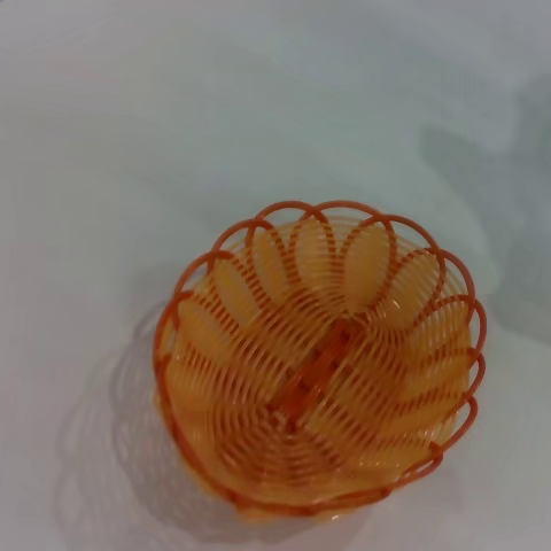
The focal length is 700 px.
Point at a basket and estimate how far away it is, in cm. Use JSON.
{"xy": [318, 356], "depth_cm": 33.9}
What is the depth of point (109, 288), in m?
0.342
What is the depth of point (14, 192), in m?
0.361
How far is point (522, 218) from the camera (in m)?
0.487
